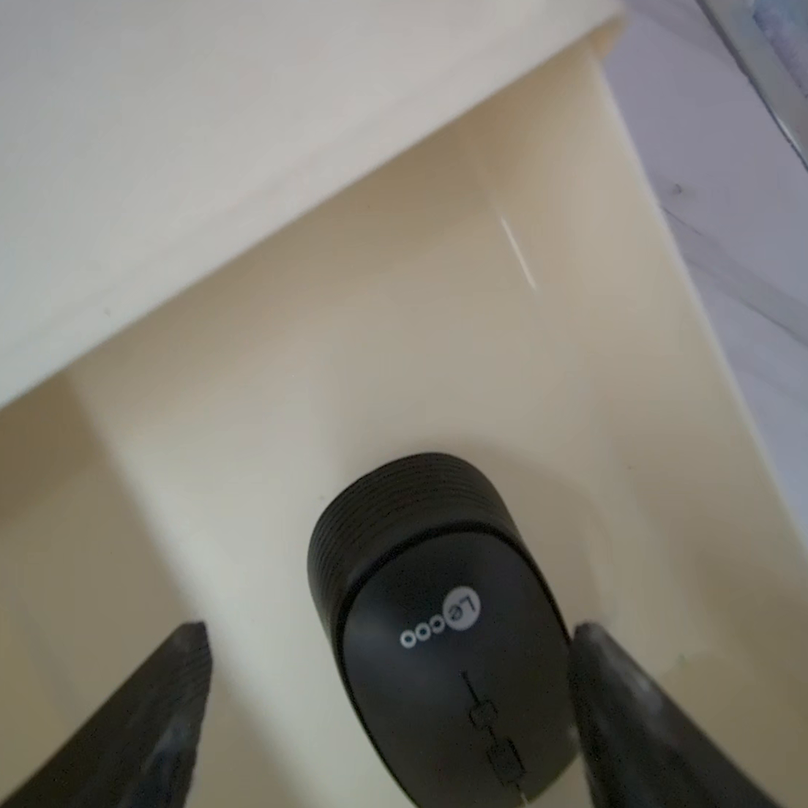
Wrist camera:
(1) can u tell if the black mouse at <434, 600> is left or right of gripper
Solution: Confirmed: right.
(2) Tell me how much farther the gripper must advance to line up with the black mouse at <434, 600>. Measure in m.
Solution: Approximately 0.019 m.
